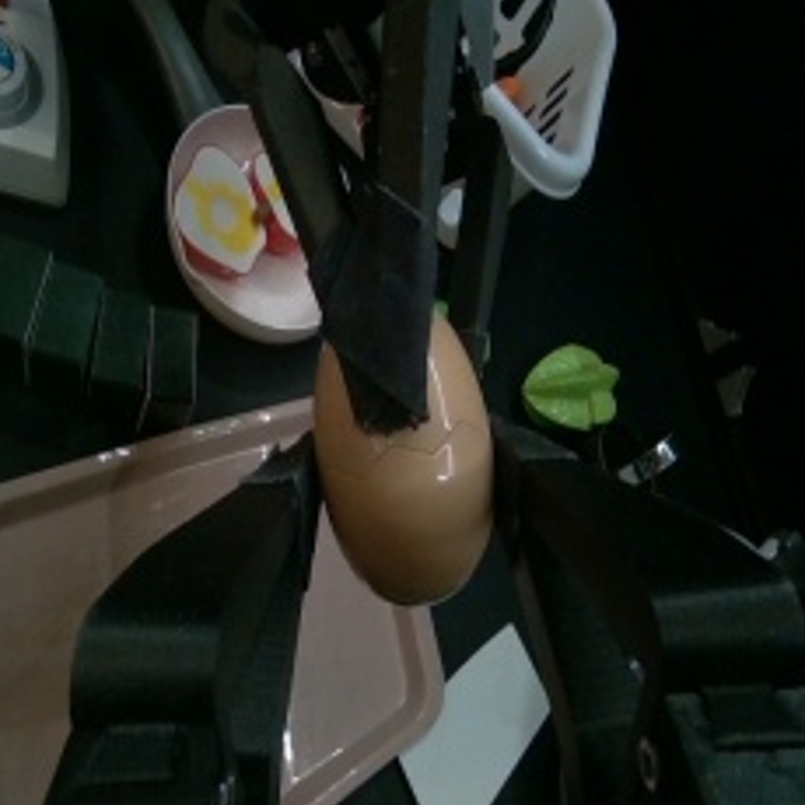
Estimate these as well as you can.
estimated width of the egg at (x=218, y=211):
40 mm
